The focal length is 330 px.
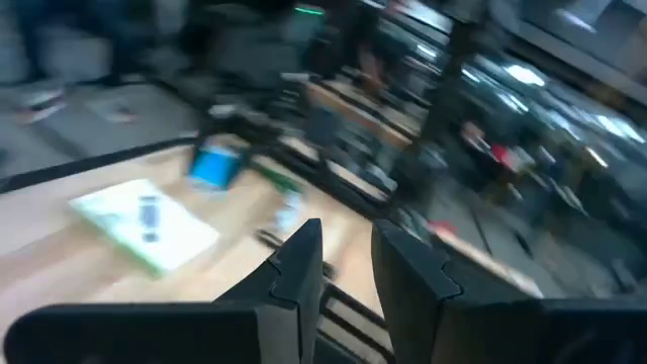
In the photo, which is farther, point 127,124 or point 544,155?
point 544,155

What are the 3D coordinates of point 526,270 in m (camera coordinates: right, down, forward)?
(1.911, 0.859, 3.050)

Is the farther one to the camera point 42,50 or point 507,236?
point 507,236

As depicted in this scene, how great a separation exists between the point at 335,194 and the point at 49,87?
233.0 centimetres

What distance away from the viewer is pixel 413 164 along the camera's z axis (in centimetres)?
57.2

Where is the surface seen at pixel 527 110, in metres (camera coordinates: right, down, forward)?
(2.245, -0.742, 3.567)

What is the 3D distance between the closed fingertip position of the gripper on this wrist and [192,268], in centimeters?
27.7

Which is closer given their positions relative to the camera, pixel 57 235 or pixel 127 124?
pixel 57 235

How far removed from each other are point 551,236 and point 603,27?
7.531 feet

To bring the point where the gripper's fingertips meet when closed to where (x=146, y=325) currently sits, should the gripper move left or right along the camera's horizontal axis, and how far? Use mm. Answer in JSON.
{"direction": "left", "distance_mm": 29}

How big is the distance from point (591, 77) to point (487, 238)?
6.636ft

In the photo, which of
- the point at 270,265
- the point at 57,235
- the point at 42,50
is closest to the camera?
the point at 270,265

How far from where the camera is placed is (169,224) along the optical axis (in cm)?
34.8

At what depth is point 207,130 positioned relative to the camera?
0.309m

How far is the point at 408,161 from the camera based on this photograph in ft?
1.899

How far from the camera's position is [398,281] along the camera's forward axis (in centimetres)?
8.0

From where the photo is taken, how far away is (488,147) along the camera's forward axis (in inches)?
147.60

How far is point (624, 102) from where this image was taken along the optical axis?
11.213 ft

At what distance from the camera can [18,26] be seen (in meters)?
1.837

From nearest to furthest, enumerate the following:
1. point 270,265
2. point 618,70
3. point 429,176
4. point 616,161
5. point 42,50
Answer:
point 270,265 → point 429,176 → point 42,50 → point 618,70 → point 616,161

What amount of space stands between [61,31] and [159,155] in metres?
2.276

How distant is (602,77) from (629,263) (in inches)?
75.99

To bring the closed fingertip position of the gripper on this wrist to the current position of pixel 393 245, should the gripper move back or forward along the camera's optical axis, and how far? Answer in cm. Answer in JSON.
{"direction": "back", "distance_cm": 2.5}

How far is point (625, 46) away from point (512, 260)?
2.460m

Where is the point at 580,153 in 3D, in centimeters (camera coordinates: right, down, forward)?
(287.7, -28.1, 361.5)

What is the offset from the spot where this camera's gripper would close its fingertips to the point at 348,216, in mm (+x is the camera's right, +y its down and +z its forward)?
(37, 51, 492)

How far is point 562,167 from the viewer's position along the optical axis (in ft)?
12.092
